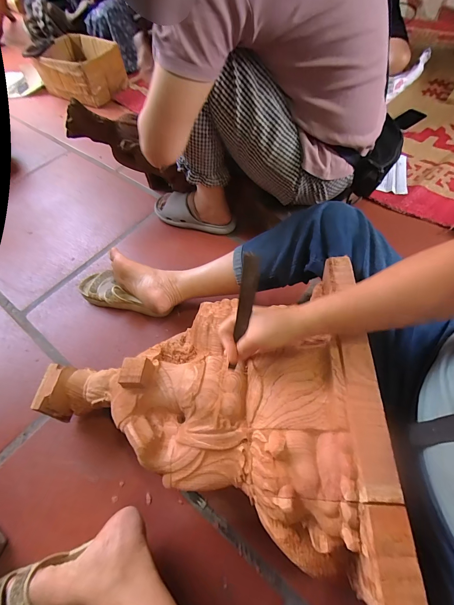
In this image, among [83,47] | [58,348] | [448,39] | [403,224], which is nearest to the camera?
[58,348]

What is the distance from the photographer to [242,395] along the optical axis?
40.6 cm

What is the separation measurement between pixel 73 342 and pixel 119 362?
12.4cm

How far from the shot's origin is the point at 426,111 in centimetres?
105.9

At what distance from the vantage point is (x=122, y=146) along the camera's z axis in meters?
0.693

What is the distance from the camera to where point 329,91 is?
49.9 centimetres

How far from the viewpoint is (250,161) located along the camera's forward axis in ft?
1.976

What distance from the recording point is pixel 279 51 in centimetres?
45.5

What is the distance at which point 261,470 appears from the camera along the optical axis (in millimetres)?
355

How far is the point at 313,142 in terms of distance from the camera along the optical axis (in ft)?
1.851

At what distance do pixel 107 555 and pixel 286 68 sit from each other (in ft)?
2.500

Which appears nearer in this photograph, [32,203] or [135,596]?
[135,596]

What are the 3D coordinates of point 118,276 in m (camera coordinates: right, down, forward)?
(-0.243, -0.057, 0.656)

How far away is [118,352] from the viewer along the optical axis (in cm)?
63.6

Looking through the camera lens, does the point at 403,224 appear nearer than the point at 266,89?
No

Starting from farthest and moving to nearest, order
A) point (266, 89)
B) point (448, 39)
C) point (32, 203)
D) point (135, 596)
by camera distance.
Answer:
1. point (448, 39)
2. point (32, 203)
3. point (266, 89)
4. point (135, 596)

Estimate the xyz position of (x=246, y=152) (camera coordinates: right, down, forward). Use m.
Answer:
(0.039, -0.301, 0.589)

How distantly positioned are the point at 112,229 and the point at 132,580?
76.8 centimetres

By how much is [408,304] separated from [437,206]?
0.678 metres

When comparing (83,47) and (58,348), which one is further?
(83,47)

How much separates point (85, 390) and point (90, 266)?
374 millimetres

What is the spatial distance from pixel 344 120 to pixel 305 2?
18.4 cm

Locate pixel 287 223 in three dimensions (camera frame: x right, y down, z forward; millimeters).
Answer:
(117, -152, 560)
